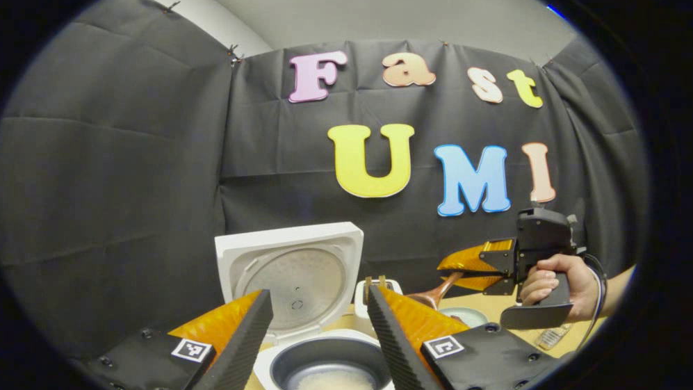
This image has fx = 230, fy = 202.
Depth to pixel (375, 254), please. Reply in plain English.
Maybe 86 centimetres.

What's the camera depth reading for pixel (402, 340)? Reply in plain English.
Approximately 8 centimetres.

depth of pixel (251, 80)
Reply in plain English.
95 centimetres from the camera.

In this picture, how far from the camera is pixel (257, 295)? Reply in plain English.
Somewhere near 13 centimetres.

Is it more than 180 centimetres from the camera to pixel (352, 179)? Answer yes or no.
No

I want to know how far pixel (491, 201) is from the camera. Reply in plain English.
Estimated at 82 centimetres.

